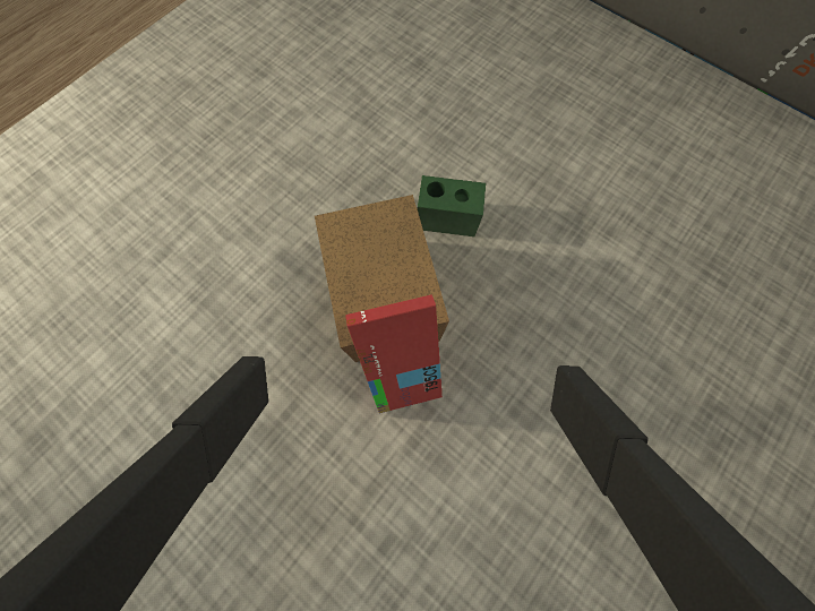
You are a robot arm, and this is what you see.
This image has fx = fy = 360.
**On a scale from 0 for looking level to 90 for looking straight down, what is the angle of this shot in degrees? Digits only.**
74

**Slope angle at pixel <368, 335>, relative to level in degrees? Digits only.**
64

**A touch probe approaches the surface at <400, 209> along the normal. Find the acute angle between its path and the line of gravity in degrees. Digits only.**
0

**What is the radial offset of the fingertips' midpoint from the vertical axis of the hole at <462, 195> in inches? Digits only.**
7

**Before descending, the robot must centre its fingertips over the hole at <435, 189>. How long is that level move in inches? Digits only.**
7

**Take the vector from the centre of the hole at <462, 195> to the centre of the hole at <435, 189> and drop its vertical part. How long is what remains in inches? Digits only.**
1

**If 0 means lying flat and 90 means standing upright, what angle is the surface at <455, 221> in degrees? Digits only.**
90

